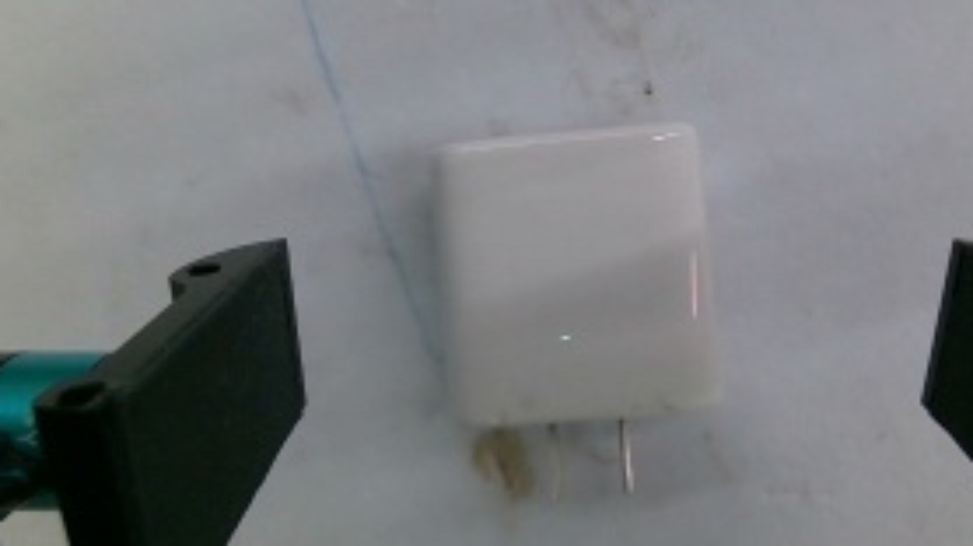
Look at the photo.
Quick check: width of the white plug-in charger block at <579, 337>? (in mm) About 45 mm across.
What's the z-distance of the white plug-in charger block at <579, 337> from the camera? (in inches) Looks like 5.0 in.
